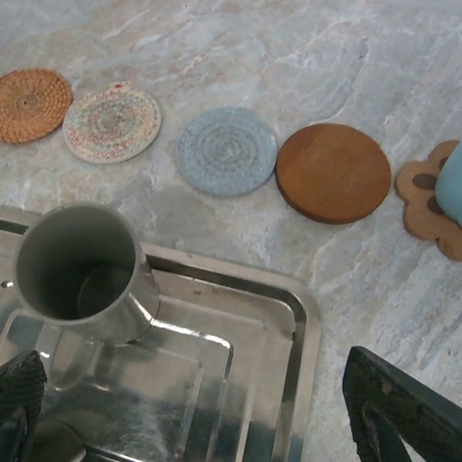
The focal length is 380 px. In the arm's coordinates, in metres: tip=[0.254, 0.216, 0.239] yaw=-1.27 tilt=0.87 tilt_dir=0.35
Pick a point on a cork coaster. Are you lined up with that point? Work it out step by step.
Cork coaster: pixel (23, 108)
Where the gripper would land if lowered vertically: (211, 388)
Offset right in the picture ≈ -0.204 m
Offset up in the picture ≈ 0.294 m
Picture right, in the arm's axes = (cos(yaw), sin(yaw)) = (cos(-1.27), sin(-1.27)) = (0.296, -0.955)
Picture up, in the arm's axes = (-sin(yaw), cos(yaw)) = (0.955, 0.296)
Move = offset right × picture right + offset up × picture up = -0.204 × (0.296, -0.955) + 0.294 × (0.955, 0.296) = (0.220, 0.282) m
Target = tip + move = (0.254, 0.216) + (0.220, 0.282) = (0.474, 0.498) m
Length of the move = √(0.220² + 0.282²) = 0.358 m
Lined up (within 0.02 m)? 0.358 ≥ 0.02, so no
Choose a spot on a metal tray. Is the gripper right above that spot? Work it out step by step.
Metal tray: pixel (214, 385)
Where the gripper would land if lowered vertically: (211, 388)
Offset right in the picture ≈ 0.002 m
Offset up in the picture ≈ 0.003 m
Picture right, in the arm's axes = (cos(yaw), sin(yaw)) = (cos(-1.27), sin(-1.27)) = (0.296, -0.955)
Picture up, in the arm's axes = (-sin(yaw), cos(yaw)) = (0.955, 0.296)
Move = offset right × picture right + offset up × picture up = 0.002 × (0.296, -0.955) + 0.003 × (0.955, 0.296) = (0.003, -0.001) m
Target = tip + move = (0.254, 0.216) + (0.003, -0.001) = (0.257, 0.215) m
Length of the move = √(0.003² + (-0.001)²) = 0.003 m
Lined up (within 0.02 m)? 0.003 < 0.02, so yes
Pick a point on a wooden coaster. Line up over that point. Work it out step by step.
Wooden coaster: pixel (331, 170)
Where the gripper would land if lowered vertically: (211, 388)
Offset right in the picture ≈ 0.122 m
Offset up in the picture ≈ 0.195 m
Picture right, in the arm's axes = (cos(yaw), sin(yaw)) = (cos(-1.27), sin(-1.27)) = (0.296, -0.955)
Picture up, in the arm's axes = (-sin(yaw), cos(yaw)) = (0.955, 0.296)
Move = offset right × picture right + offset up × picture up = 0.122 × (0.296, -0.955) + 0.195 × (0.955, 0.296) = (0.222, -0.059) m
Target = tip + move = (0.254, 0.216) + (0.222, -0.059) = (0.476, 0.157) m
Length of the move = √(0.222² + (-0.059)²) = 0.230 m
Lined up before moving (within 0.02 m)? 0.230 ≥ 0.02, so no
